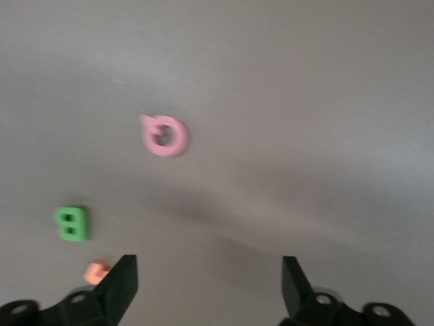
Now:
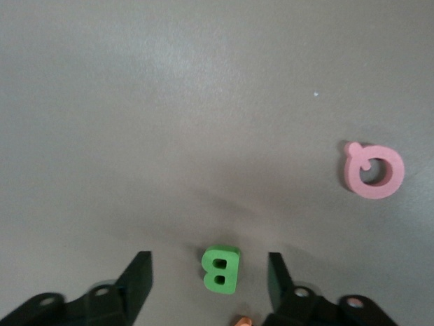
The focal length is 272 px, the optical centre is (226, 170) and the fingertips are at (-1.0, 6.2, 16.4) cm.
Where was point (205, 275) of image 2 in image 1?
[57, 228]
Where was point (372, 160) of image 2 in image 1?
[163, 126]
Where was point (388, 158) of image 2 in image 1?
[172, 124]
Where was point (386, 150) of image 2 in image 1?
[169, 118]
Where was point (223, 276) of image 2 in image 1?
[73, 227]
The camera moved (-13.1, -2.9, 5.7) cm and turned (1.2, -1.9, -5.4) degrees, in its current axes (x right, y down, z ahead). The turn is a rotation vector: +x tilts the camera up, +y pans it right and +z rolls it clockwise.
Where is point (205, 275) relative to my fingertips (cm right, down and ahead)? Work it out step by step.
In image 1: (57, 228)
Lens distortion: small
Corrected for the turn = (57, 228) rotated by (-1.2, 1.9, 5.4) degrees = (64, 217)
Disparity in x = 64 - 205 = -141 px
Pixels from centre = 64 - 226 = -162 px
Depth = (focal length × move right - pixels from centre × move ahead) / disparity = (272 × (-13.1) - (-162) × 5.7) / (-141) = (-3563.2 - (-923.4)) / (-141) = -2639.8 / (-141) = 18.7 cm
Right of the camera = (x - centre x) × depth / focal length = (205 - 226) × 18.7 / 272 = -1.4 cm
Down from the camera = (y - centre y) × depth / focal length = (275 - 170) × 18.7 / 272 = 7.2 cm
Offset = (right, down, depth) - fingertips = (-1.4, 7.2, 18.7) - (-1.0, 6.2, 16.4) = (-0.4, 1.0, 2.3) cm
Is that point where the fingertips would close? no
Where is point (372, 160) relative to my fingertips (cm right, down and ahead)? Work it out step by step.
In image 1: (163, 126)
Lens distortion: small
Corrected for the turn = (163, 126) rotated by (-1.2, 1.9, 5.4) degrees = (177, 127)
Disparity in x = 177 - 372 = -195 px
Pixels from centre = 177 - 226 = -49 px
Depth = (focal length × move right - pixels from centre × move ahead) / disparity = (272 × (-13.1) - (-49) × 5.7) / (-195) = (-3563.2 - (-279.3)) / (-195) = -3283.9 / (-195) = 16.8 cm
Right of the camera = (x - centre x) × depth / focal length = (372 - 226) × 16.8 / 272 = 9.0 cm
Down from the camera = (y - centre y) × depth / focal length = (160 - 170) × 16.8 / 272 = -0.6 cm
Offset = (right, down, depth) - fingertips = (9.0, -0.6, 16.8) - (-1.0, 6.2, 16.4) = (10.0, -6.8, 0.4) cm
Is that point where the fingertips would close? no
